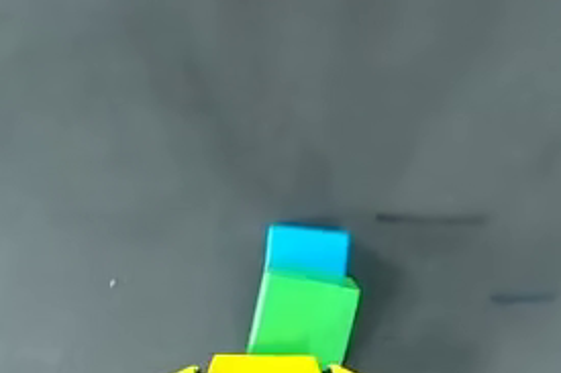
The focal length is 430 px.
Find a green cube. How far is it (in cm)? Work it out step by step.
Pixel: (307, 314)
Endpoints: (255, 307), (351, 326)
Span in pixels = sqrt((351 - 255)**2 + (326 - 307)**2) = 98 px
Actual span ~ 3.0 cm
Depth = focal length * actual span / span in pixels = 430 * 3.0 / 98 = 13.2 cm
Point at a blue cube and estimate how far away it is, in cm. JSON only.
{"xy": [307, 249], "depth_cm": 15.5}
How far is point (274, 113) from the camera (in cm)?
18.8
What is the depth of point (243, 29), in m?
0.190
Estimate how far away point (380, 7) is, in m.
0.184
